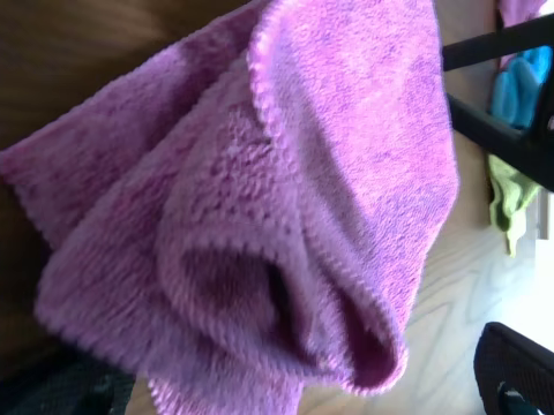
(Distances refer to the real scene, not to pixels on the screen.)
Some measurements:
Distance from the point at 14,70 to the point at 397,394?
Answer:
roughly 10.0 in
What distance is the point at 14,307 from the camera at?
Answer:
roughly 3.2 in
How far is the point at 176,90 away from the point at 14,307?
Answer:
roughly 2.3 in
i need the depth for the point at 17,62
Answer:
roughly 3.2 in
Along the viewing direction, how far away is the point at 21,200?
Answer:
roughly 3.2 in
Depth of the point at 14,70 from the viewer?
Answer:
roughly 3.2 in
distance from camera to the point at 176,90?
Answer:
roughly 3.6 in
